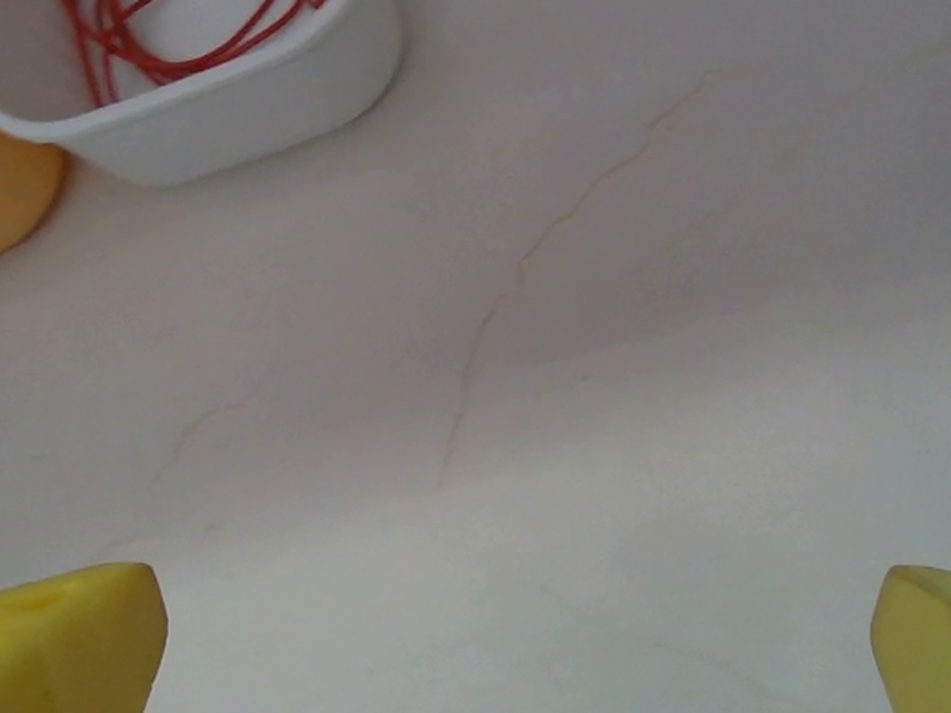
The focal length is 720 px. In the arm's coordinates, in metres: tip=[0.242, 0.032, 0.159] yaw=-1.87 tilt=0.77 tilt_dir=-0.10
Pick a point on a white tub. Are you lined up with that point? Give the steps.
White tub: at (202, 119)
Going straight down, the gripper lands at: (600, 579)
Offset right in the picture ≈ -0.135 m
Offset up in the picture ≈ 0.156 m
Picture right, in the arm's axes = (cos(yaw), sin(yaw)) = (cos(-1.87), sin(-1.87)) = (-0.295, -0.956)
Picture up, in the arm's axes = (-sin(yaw), cos(yaw)) = (0.956, -0.295)
Move = offset right × picture right + offset up × picture up = -0.135 × (-0.295, -0.956) + 0.156 × (0.956, -0.295) = (0.189, 0.083) m
Target = tip + move = (0.242, 0.032) + (0.189, 0.083) = (0.431, 0.115) m
Length of the move = √(0.189² + 0.083²) = 0.206 m
Lined up (within 0.02 m)? 0.206 ≥ 0.02, so no
